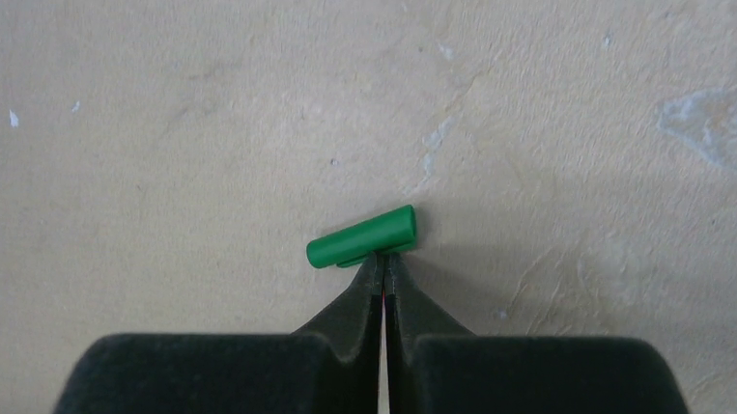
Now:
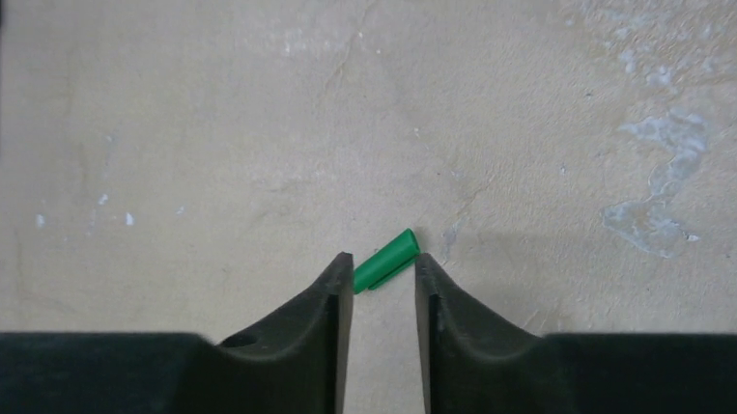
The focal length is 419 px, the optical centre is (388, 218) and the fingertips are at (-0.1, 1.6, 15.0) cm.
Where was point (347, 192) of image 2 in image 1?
[292, 78]
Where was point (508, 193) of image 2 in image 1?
[521, 78]
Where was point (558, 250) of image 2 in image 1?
[588, 164]
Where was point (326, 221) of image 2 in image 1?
[266, 121]
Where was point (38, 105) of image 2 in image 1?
out of view
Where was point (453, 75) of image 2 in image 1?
out of view
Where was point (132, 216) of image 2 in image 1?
[17, 115]
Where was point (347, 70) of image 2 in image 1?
out of view
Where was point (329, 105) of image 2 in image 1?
out of view
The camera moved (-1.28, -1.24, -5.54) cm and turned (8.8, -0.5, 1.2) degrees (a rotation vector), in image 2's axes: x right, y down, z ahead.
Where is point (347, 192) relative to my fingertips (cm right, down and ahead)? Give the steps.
Same point in image 1: (292, 78)
Lens distortion: small
Corrected for the turn = (292, 78) rotated by (-8.8, 0.5, -1.2) degrees = (297, 149)
Shift in x = 297 - 347 = -50 px
Pixels from centre = 297 - 388 = -91 px
Depth = (focal length · move right - pixels from centre · move ahead) / shift = (419 · (-1.28) - (-91) · (-5.54)) / (-50) = (-536.32 - 504.14) / (-50) = -1040.46 / (-50) = 20.8 cm
Right of the camera = (x - centre x) · depth / focal length = (347 - 388) · 20.8 / 419 = -2.0 cm
Down from the camera = (y - centre y) · depth / focal length = (192 - 218) · 20.8 / 419 = -1.3 cm
Offset = (right, down, depth) - fingertips = (-2.0, -1.3, 20.8) - (-0.1, 1.6, 15.0) = (-1.9, -2.9, 5.8) cm
Would closing now pinch that exact spot? no
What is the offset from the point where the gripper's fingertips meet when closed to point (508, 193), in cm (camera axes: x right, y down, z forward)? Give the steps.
Same point in image 1: (521, 78)
Lens distortion: small
Corrected for the turn = (521, 78) rotated by (-8.8, 0.5, -1.2) degrees = (518, 144)
Shift in y = 144 - 193 = -49 px
Pixels from centre = 144 - 218 = -74 px
Depth = (focal length · move down - pixels from centre · move ahead) / shift = (419 · (-1.24) - (-74) · (-5.54)) / (-49) = (-519.56 - 409.96) / (-49) = -929.52 / (-49) = 19.0 cm
Right of the camera = (x - centre x) · depth / focal length = (508 - 388) · 19.0 / 419 = 5.4 cm
Down from the camera = (y - centre y) · depth / focal length = (193 - 218) · 19.0 / 419 = -1.1 cm
Offset = (right, down, depth) - fingertips = (5.4, -1.1, 19.0) - (-0.1, 1.6, 15.0) = (5.5, -2.7, 4.0) cm
Would closing now pinch that exact spot? no
